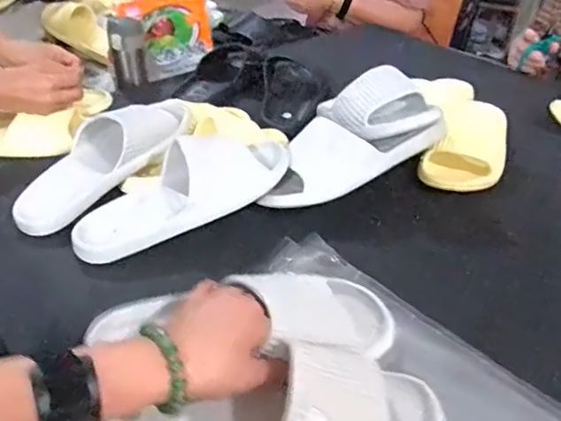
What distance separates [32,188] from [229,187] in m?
0.256

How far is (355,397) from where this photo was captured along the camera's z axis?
409 mm

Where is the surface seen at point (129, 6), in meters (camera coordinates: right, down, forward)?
(-0.292, -0.394, 1.070)

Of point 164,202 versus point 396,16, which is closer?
point 164,202

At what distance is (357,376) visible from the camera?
0.427 m

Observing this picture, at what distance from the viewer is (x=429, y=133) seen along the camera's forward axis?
71.3cm

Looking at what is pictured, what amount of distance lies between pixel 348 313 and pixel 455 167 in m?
0.319

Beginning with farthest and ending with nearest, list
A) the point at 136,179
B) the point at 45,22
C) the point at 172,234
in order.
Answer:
the point at 45,22 → the point at 136,179 → the point at 172,234

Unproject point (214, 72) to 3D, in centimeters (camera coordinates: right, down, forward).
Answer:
(-11.9, -25.1, 100.1)

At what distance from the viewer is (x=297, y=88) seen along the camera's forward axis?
942 mm

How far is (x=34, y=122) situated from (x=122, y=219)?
0.288m

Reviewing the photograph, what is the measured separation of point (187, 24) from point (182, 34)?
2.1 cm

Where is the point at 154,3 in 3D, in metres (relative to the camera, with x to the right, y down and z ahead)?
(-0.248, -0.408, 1.088)

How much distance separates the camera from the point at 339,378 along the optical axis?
41.5cm

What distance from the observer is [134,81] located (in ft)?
3.534

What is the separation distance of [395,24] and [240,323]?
1.173m

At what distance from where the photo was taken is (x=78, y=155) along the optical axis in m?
0.739

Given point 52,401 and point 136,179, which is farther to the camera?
point 136,179

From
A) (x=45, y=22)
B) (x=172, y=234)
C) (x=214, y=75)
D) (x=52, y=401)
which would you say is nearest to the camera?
(x=52, y=401)

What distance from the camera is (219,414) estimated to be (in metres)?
0.422

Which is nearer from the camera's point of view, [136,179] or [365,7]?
[136,179]

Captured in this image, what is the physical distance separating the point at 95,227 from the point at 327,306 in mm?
297

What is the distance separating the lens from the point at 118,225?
0.644m
